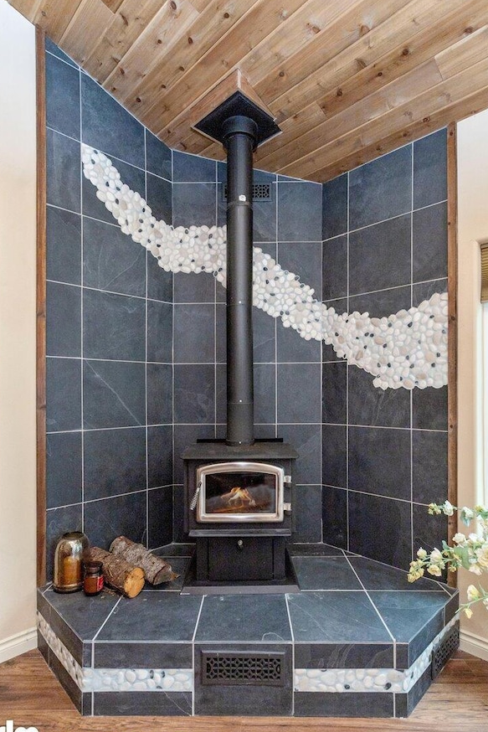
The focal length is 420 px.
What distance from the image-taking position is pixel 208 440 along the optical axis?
2.34m

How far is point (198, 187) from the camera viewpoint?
2675 mm

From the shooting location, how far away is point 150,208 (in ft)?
8.24

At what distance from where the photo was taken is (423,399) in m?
2.21

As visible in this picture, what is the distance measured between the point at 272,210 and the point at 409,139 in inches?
33.7

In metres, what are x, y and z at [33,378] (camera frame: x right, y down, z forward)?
(-0.97, 0.06, 1.95)

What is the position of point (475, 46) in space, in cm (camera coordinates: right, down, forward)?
(93, -128, 172)

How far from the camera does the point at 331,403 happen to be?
8.65 feet

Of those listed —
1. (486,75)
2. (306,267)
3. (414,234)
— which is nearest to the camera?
(486,75)

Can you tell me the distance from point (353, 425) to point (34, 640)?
1.94 m

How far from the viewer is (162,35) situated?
184 cm

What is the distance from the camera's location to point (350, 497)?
251 cm

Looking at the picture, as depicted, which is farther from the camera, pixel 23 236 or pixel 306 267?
pixel 306 267

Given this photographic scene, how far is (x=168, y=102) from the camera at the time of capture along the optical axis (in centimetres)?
224

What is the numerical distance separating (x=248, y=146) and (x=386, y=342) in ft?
4.22

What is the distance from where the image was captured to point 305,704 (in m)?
1.55

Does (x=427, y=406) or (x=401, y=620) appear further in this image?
(x=427, y=406)

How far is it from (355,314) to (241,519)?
1.36 m

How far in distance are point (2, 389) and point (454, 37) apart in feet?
7.76

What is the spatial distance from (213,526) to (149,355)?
3.45 feet

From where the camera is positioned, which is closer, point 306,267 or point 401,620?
point 401,620

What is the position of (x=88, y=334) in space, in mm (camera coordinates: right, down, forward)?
(-794, -158, 2165)

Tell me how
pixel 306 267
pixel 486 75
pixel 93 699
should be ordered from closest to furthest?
pixel 93 699, pixel 486 75, pixel 306 267
